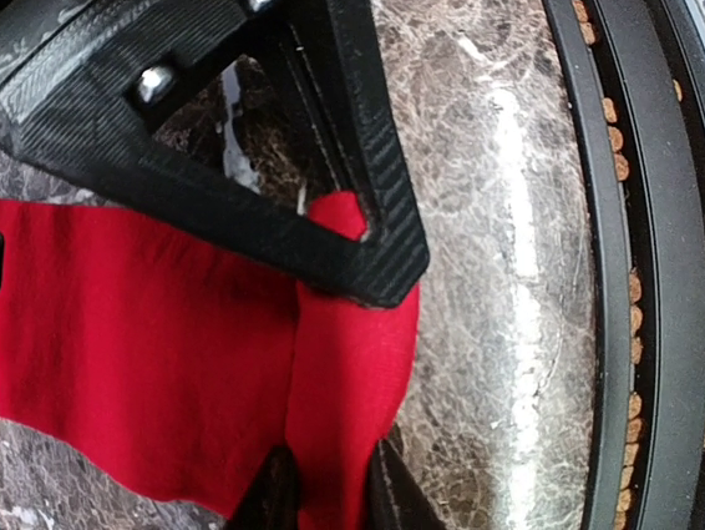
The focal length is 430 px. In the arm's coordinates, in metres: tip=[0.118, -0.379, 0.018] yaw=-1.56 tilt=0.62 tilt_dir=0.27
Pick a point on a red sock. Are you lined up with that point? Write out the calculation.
Red sock: pixel (165, 354)
Where the gripper would land if lowered vertically: (331, 456)
Offset right in the image ≈ -0.046 m
Offset up in the image ≈ 0.022 m
Image right, in the arm's axes = (cos(yaw), sin(yaw)) = (cos(-1.56), sin(-1.56)) = (0.011, -1.000)
Image up, in the arm's axes = (-sin(yaw), cos(yaw)) = (1.000, 0.011)
Move = offset right × image right + offset up × image up = -0.046 × (0.011, -1.000) + 0.022 × (1.000, 0.011) = (0.021, 0.046) m
Goal = tip + move = (0.118, -0.379) + (0.021, 0.046) = (0.139, -0.333) m
Distance to move = √(0.021² + 0.046²) = 0.051 m
Lined up (within 0.02 m)? 0.051 ≥ 0.02, so no
